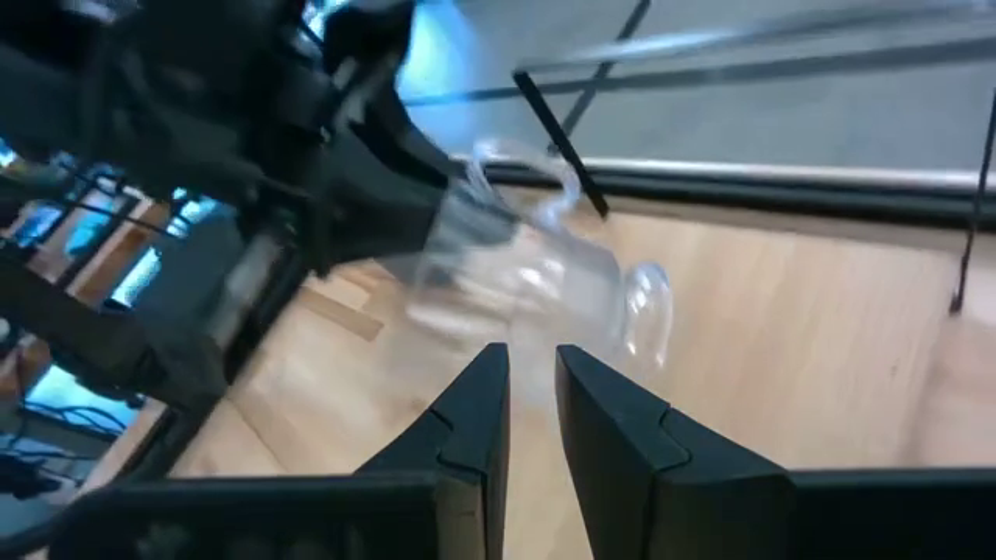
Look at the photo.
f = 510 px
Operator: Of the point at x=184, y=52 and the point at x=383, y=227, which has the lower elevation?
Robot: point at x=383, y=227
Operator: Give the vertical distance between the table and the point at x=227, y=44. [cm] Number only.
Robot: 24.5
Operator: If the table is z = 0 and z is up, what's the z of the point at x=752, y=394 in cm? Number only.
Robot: 0.0
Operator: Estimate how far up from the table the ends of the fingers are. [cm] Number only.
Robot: 17.9
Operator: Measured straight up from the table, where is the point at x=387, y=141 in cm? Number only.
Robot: 18.7
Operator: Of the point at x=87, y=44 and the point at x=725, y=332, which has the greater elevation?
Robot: point at x=87, y=44
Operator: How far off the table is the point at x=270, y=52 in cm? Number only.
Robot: 23.5
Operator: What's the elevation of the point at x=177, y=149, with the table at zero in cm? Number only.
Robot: 23.4
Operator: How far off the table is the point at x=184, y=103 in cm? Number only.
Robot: 24.1
